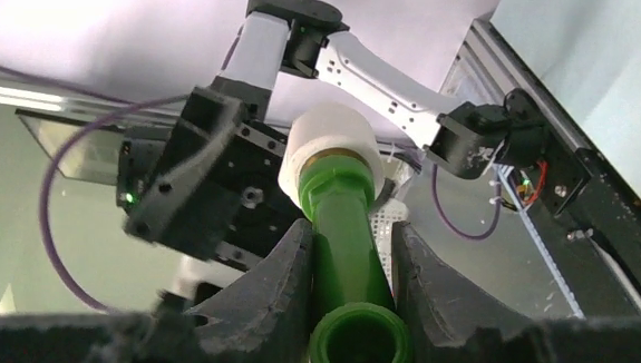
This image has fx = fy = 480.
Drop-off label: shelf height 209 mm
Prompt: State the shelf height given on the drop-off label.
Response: The shelf height on the label is 209 mm.

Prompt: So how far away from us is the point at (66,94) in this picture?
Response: Relative to the camera, the point at (66,94) sits at a depth of 84.1cm.

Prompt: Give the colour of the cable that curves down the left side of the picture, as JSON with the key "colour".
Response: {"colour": "purple"}

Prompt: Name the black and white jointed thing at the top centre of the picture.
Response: a robot arm

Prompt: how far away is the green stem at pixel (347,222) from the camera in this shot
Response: From the viewpoint of this photo, the green stem at pixel (347,222) is 14.2cm away.

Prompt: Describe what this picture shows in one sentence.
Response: A gripper's dark fingers hold a green, bottle-shaped object with a wide white end, with a black and white robot arm and loose cables behind it.

